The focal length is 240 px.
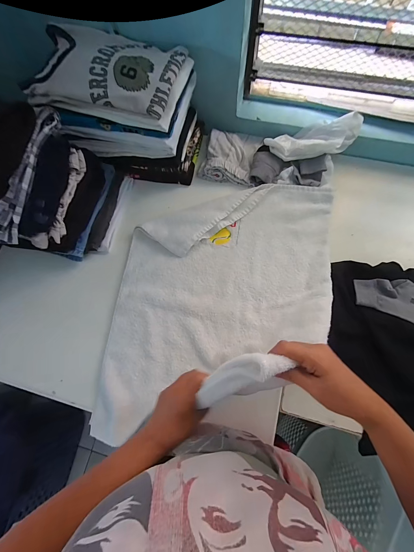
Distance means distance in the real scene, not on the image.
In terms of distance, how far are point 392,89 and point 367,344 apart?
2.135 ft

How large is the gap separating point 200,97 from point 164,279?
49.3 cm

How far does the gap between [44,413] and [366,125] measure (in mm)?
1389

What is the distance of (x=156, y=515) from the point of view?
0.193 metres

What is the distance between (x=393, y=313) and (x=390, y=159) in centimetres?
44.4

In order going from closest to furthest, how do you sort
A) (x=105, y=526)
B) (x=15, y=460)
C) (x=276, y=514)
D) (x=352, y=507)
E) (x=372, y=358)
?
(x=105, y=526), (x=276, y=514), (x=372, y=358), (x=15, y=460), (x=352, y=507)

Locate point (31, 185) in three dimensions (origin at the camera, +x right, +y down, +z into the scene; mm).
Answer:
(-324, -166, 444)

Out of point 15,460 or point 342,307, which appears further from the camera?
point 15,460

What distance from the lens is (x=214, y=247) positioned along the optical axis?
61.0 cm

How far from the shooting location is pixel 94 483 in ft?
0.982

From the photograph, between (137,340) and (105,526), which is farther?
(137,340)

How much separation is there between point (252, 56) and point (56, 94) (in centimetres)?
45.4

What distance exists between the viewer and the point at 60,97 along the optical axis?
20.12 inches

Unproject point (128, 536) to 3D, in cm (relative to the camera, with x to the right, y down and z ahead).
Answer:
(-5.8, 19.2, 17.8)

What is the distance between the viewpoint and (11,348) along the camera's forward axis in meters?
0.645

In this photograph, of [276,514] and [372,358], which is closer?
[276,514]

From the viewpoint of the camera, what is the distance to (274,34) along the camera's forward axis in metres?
0.583

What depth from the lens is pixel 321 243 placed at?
59.9 cm

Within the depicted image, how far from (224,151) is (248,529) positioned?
731 mm

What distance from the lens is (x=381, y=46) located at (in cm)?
55.4

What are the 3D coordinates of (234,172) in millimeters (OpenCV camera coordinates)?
(74, -280, 649)

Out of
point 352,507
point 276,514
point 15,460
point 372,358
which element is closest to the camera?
point 276,514

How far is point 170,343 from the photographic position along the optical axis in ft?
1.800
